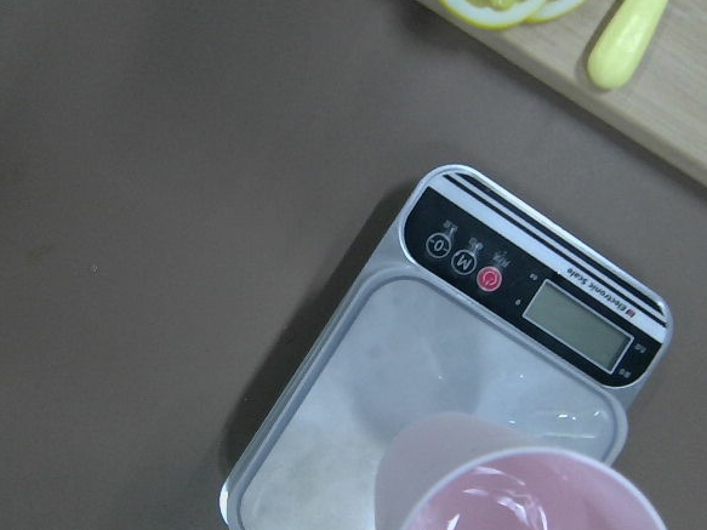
depth reading for the scale at (x=354, y=387)	24.8 cm
measured depth of the spot at (x=526, y=250)	26.8 cm
the spot at (x=22, y=170) depth	26.2 cm
depth reading for the spot at (x=283, y=358)	28.1 cm
